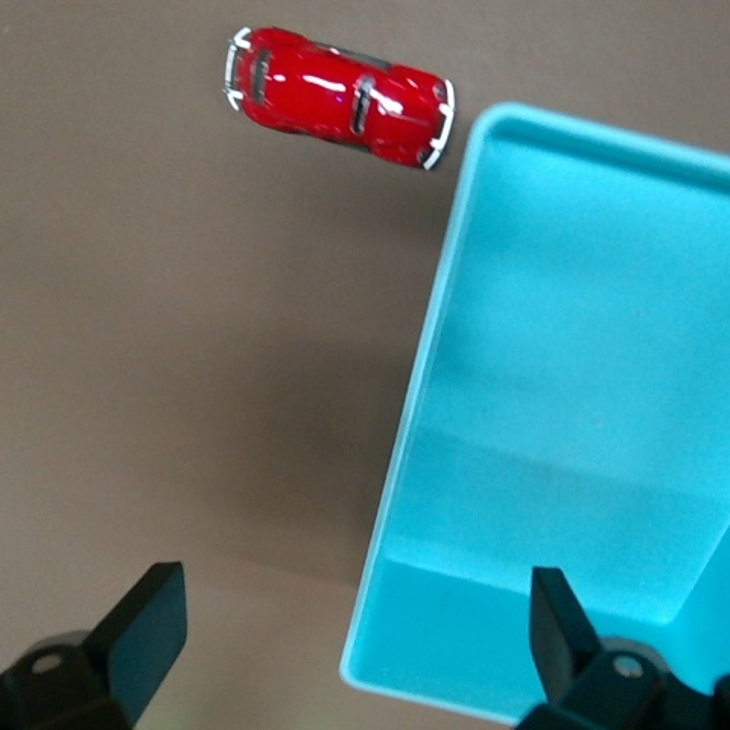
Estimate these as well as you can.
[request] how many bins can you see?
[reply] one
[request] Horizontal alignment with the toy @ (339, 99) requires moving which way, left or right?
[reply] Relative to the gripper, the toy @ (339, 99) is on the left.
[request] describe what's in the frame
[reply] A red toy car sits on a brownish surface beside an empty light blue bin, with two black gripper fingers at the bottom edge.
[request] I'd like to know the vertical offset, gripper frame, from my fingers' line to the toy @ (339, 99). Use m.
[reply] From the hand camera's perspective, the toy @ (339, 99) is offset from the gripper centerline by 0.173 meters up.
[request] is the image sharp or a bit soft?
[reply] a bit soft and grainy
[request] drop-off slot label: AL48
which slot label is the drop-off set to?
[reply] The drop-off slot label is AL48.
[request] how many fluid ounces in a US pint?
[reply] There are 16 US fluid ounces in a US pint.
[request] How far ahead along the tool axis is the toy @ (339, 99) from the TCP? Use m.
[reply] The forward offset of the toy @ (339, 99) from the gripper's fingertips along the gripper's axis is 0.138 meters.
